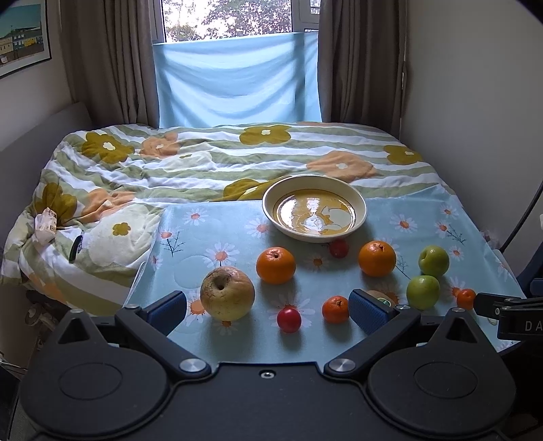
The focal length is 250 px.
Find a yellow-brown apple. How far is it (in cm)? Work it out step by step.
Location: (227, 293)
Edge pixels: (207, 274), (246, 314)
Size in the image = sqrt((246 - 207)^2 + (314 - 274)^2) = 56 px
Actual size ≈ 7.3 cm
Distance from the camera = focal length * actual size / size in the image = 250 * 7.3 / 56 = 32.6 cm
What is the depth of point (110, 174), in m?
1.02
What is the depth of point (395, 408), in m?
0.04
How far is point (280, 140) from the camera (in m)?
1.19
